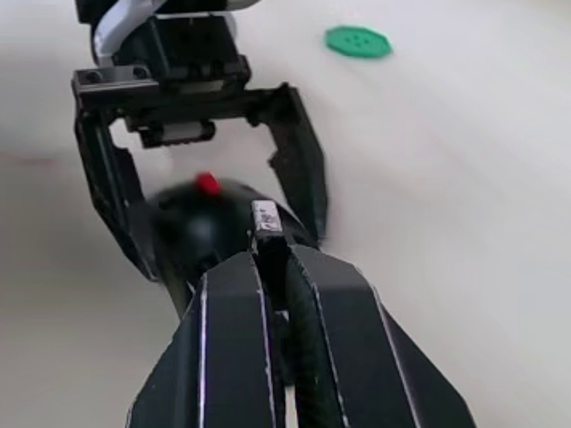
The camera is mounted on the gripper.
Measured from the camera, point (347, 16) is 20.4 in away.
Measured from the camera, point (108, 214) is 9.1 in away.
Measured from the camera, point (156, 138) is 10.7 in away.
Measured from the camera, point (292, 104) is 10.6 in away.
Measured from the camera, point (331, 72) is 16.9 in away.
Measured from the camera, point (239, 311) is 2.9 in away.
